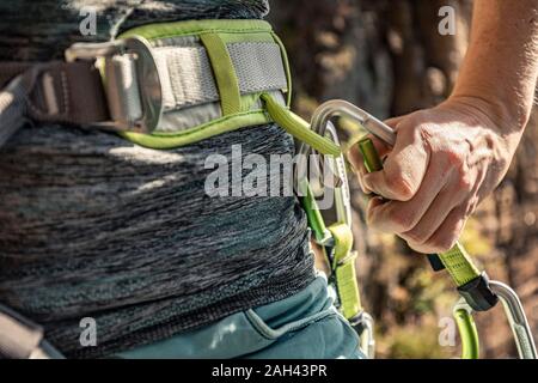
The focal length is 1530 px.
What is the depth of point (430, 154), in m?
1.05
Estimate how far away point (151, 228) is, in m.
0.94
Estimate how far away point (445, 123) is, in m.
1.08
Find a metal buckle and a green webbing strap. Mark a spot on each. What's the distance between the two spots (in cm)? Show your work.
Metal buckle: at (141, 73), depth ≈ 92.1 cm
Green webbing strap: at (344, 271), depth ≈ 115.2 cm
Offset across the image ≈ 18.7 cm
Depth offset = 115.2 - 92.1 = 23.1 cm
Straight-line distance = √(offset across the image² + depth offset²) = √(18.7² + 23.1²) = 29.7 cm
